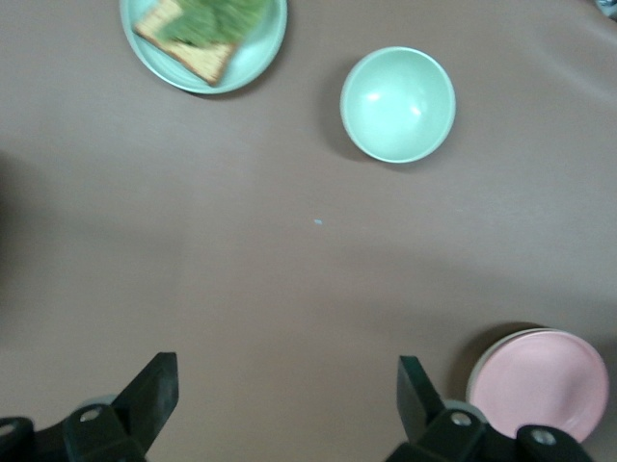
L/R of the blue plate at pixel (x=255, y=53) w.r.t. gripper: left
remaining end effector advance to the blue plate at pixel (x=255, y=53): 33 cm
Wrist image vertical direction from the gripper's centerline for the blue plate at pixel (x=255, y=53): up
